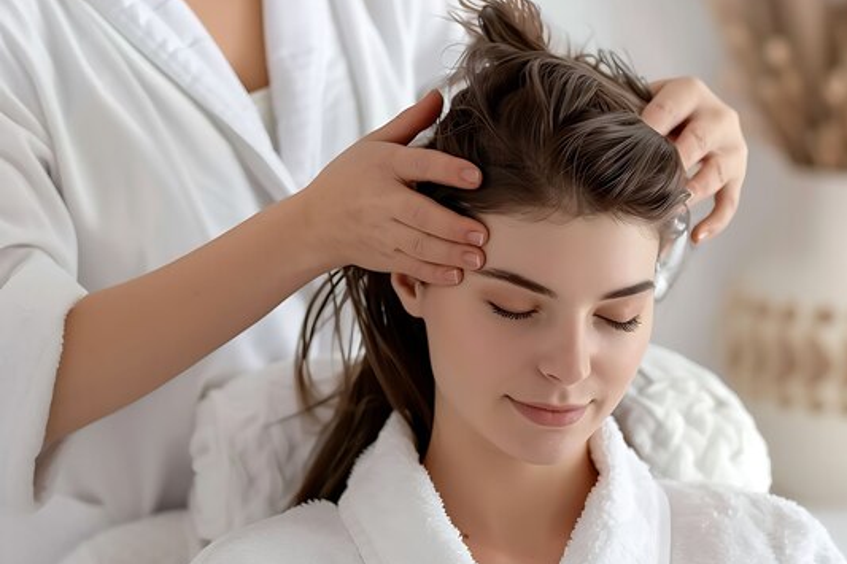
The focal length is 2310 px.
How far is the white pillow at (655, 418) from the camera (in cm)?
148.5
